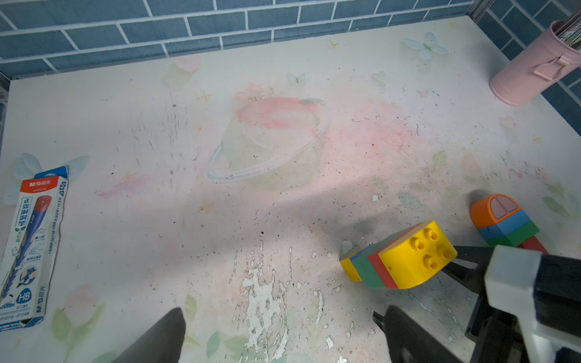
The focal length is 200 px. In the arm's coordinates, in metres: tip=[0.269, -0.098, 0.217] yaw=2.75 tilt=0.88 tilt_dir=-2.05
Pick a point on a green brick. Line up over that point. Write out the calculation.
Green brick: at (515, 236)
Where the gripper would land: (268, 295)
Error right in the picture ≈ 0.381 m
Error up in the picture ≈ 0.077 m
Picture right, in the arm's axes = (cos(yaw), sin(yaw)) = (cos(2.75), sin(2.75)) = (-0.924, 0.382)
Picture up, in the arm's axes = (-sin(yaw), cos(yaw)) = (-0.382, -0.924)
Move = error right × picture right + error up × picture up = 0.381 × (-0.924, 0.382) + 0.077 × (-0.382, -0.924) = (-0.381, 0.074) m
New position = tip + move = (0.269, -0.098) + (-0.381, 0.074) = (-0.112, -0.024) m
Distance to move = √((-0.381)² + 0.074²) = 0.388 m
Lined up before the move (within 0.02 m)? 0.388 ≥ 0.02, so no
